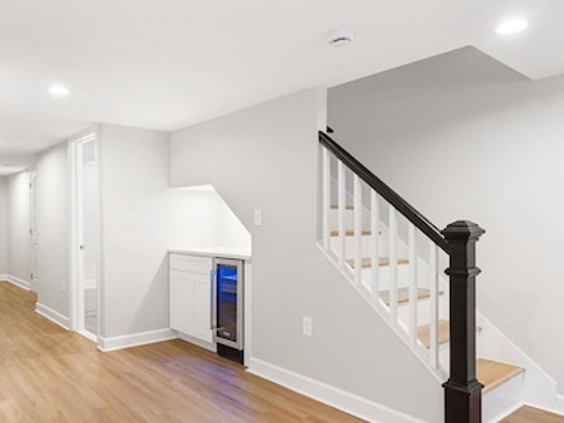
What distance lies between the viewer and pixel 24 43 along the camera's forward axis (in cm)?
225

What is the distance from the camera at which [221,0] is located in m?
1.90

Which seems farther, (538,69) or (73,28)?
(538,69)

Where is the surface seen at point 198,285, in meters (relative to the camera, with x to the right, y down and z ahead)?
(-0.79, 0.69, 4.04)

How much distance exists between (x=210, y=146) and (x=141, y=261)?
1.34m

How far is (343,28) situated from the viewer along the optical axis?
7.22ft

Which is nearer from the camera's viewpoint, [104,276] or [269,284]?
[269,284]

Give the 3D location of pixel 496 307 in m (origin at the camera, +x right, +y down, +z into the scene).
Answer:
(1.46, 0.66, 3.10)

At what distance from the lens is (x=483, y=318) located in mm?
3133

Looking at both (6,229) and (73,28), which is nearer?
(73,28)

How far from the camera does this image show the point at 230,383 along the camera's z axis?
10.6ft

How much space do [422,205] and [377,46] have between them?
143 centimetres

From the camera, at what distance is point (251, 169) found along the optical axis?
3553 mm

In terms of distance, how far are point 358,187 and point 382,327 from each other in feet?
2.86

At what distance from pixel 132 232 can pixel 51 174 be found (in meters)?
1.90

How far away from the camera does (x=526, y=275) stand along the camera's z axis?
2.98 meters

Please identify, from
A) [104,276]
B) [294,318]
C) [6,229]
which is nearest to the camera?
[294,318]

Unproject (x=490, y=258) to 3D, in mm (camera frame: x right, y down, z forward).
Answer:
(1425, 333, 3129)

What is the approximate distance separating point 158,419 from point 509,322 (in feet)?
7.76

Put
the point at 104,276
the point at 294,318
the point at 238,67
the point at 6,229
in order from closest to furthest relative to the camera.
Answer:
the point at 238,67 < the point at 294,318 < the point at 104,276 < the point at 6,229

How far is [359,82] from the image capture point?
395cm

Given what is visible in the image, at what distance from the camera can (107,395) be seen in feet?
9.61

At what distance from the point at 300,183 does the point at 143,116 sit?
1632 millimetres
